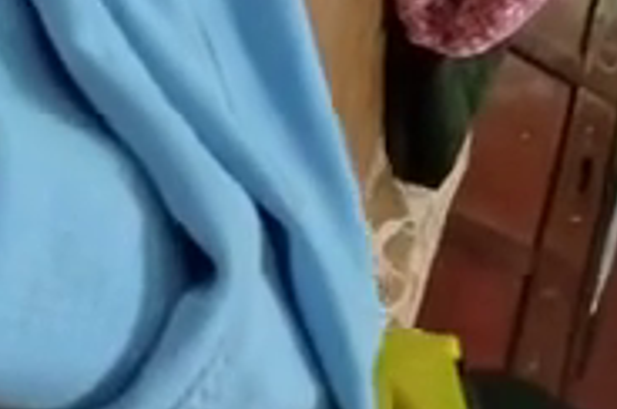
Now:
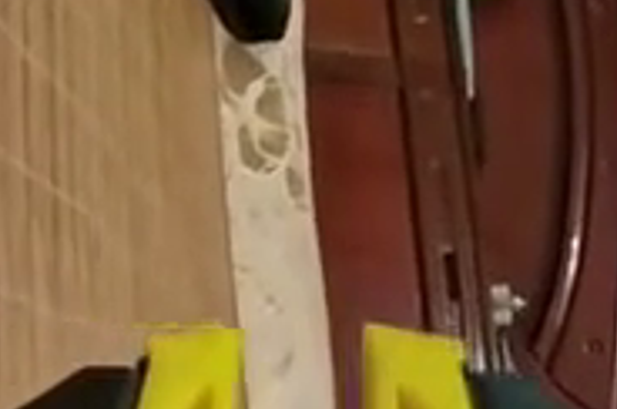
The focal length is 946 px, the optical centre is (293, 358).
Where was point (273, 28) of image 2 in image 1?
[432, 176]
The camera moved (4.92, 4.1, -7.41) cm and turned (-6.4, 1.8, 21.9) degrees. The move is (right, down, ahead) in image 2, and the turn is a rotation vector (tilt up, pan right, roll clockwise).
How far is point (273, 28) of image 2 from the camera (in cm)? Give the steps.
Match in image 1: (432, 176)
Lens distortion: too large to triangulate
Depth by eye ≈ 138.1 cm
